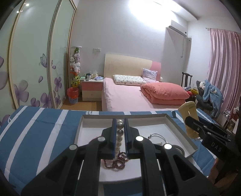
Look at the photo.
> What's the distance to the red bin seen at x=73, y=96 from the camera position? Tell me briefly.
Maybe 169 cm.
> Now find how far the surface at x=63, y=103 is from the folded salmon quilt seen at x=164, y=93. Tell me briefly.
Close to 188 cm.
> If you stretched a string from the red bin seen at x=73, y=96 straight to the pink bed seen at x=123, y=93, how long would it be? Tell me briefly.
Close to 104 cm.
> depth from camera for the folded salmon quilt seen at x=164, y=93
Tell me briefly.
Maybe 113 cm.
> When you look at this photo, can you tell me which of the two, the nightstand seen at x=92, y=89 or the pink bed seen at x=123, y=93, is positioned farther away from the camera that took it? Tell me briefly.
The nightstand sits farther back.
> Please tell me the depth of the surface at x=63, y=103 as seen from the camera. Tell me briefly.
It's 169 cm away.
